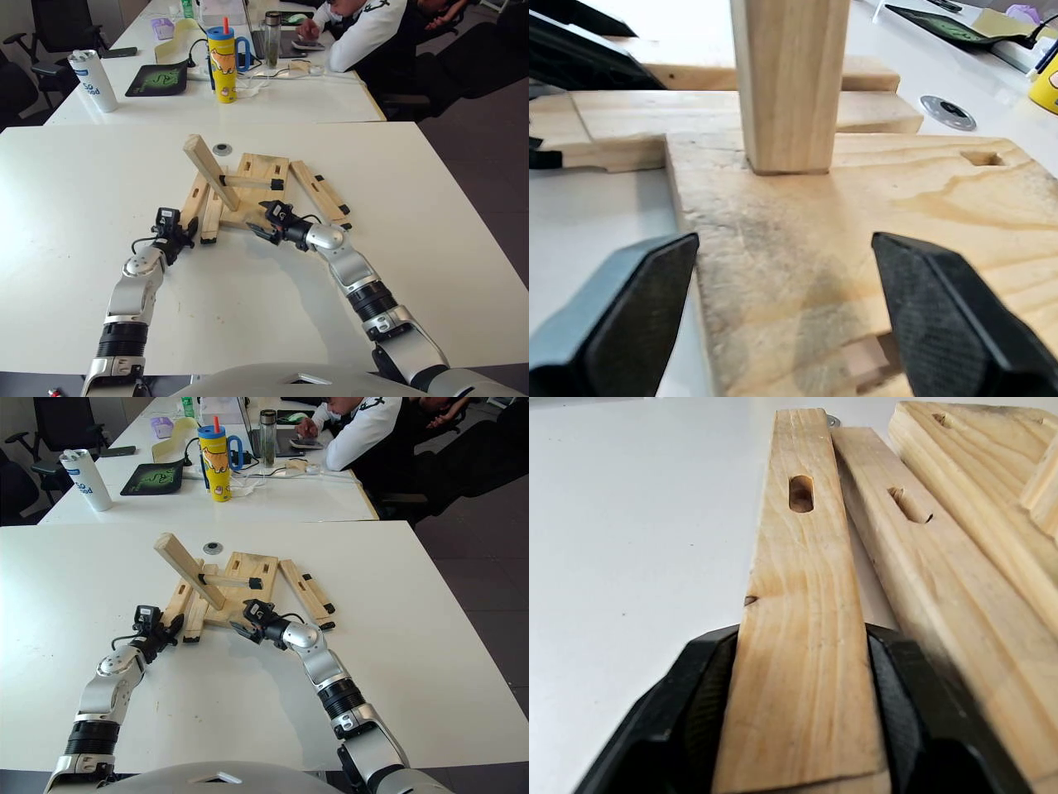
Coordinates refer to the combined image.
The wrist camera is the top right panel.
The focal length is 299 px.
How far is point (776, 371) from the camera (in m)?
0.08
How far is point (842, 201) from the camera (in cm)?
13.0
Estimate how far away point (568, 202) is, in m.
0.12
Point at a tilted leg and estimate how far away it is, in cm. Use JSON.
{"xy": [787, 68], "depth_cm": 11.0}
